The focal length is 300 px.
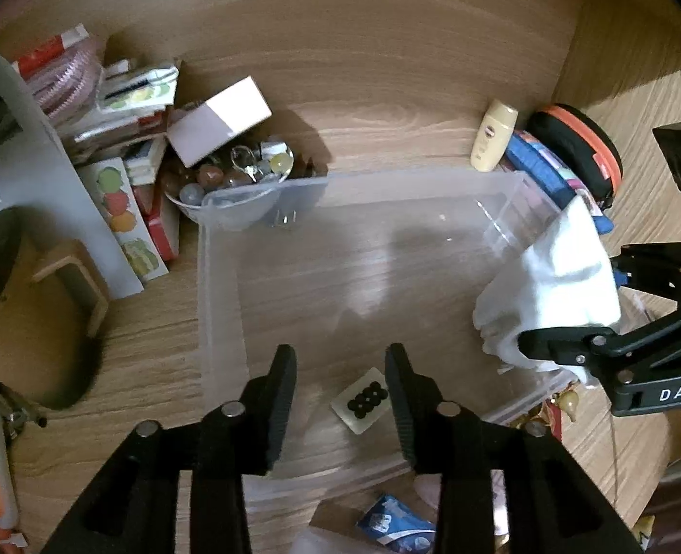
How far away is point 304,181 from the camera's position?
0.173m

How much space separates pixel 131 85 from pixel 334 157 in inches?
8.94

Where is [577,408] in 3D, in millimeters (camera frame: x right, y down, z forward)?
(195, 108, 169)

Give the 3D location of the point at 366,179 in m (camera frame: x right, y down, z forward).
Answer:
(0.016, -0.062, 0.180)

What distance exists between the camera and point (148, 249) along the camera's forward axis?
183mm

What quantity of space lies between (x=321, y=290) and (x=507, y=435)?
166 mm

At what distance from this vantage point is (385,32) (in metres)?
0.210

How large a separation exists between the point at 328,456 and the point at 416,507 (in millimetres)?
62

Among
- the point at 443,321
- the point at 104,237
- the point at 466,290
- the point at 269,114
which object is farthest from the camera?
the point at 466,290

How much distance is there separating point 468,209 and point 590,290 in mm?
142

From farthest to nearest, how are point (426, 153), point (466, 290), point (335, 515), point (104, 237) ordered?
point (426, 153) > point (466, 290) > point (104, 237) > point (335, 515)

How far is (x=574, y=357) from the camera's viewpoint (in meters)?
0.104

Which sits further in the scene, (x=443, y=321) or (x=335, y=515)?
(x=443, y=321)

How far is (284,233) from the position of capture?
0.205 metres

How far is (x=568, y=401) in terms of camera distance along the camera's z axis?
0.162 metres

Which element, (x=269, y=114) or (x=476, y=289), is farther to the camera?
(x=476, y=289)

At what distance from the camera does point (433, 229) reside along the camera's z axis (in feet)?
0.829

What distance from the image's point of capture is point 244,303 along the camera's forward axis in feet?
0.667

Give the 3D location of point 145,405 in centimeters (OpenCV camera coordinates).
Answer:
(-12.6, 8.3, 14.9)

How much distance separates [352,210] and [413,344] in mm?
102

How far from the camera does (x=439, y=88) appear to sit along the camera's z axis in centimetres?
27.9

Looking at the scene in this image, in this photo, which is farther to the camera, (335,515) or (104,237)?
(104,237)

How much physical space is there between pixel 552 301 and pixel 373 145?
25.9 cm
